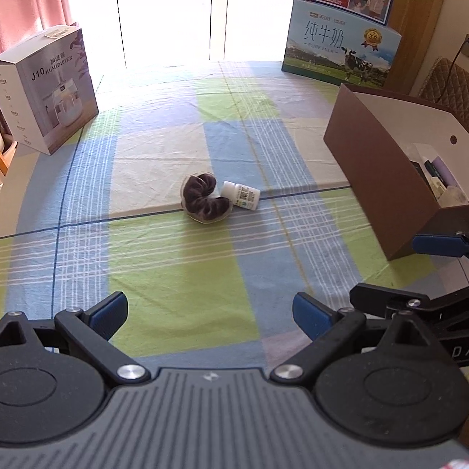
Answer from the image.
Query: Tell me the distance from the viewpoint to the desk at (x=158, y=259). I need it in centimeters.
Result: 29.1 cm.
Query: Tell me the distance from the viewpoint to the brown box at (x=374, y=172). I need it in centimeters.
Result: 29.8 cm.
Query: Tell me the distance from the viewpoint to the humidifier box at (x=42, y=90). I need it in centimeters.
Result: 29.5 cm.
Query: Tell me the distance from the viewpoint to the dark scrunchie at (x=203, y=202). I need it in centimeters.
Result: 29.7 cm.
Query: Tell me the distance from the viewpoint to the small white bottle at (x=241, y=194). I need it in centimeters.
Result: 31.6 cm.
